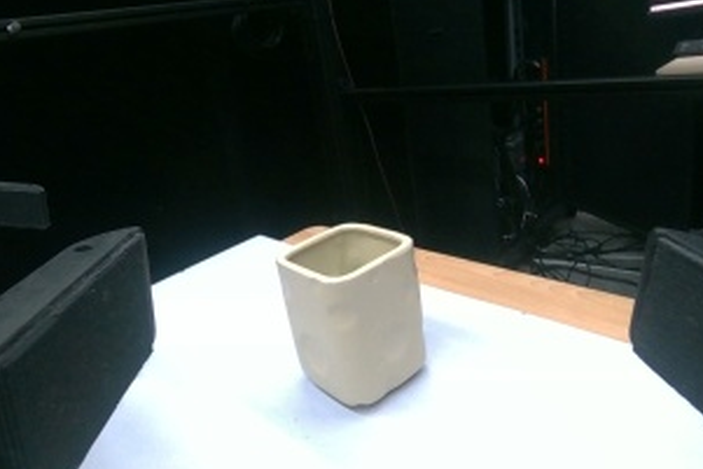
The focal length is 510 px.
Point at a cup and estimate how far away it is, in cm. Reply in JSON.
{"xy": [353, 311], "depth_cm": 33.1}
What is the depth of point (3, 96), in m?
1.081
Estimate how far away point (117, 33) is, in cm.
122.5
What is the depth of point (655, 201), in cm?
165.8
